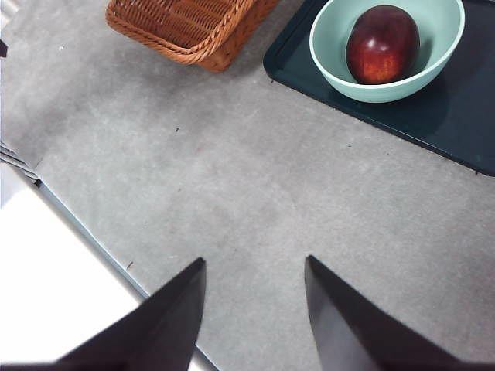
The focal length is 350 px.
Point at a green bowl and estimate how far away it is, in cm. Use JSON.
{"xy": [332, 66], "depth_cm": 32.0}
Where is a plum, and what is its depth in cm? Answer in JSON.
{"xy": [381, 43], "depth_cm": 28.4}
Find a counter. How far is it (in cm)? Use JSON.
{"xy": [231, 185], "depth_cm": 35.3}
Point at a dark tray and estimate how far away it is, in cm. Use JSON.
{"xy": [464, 131], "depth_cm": 29.0}
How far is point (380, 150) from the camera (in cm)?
31.3
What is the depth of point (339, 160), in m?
0.32
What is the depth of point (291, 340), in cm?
28.3
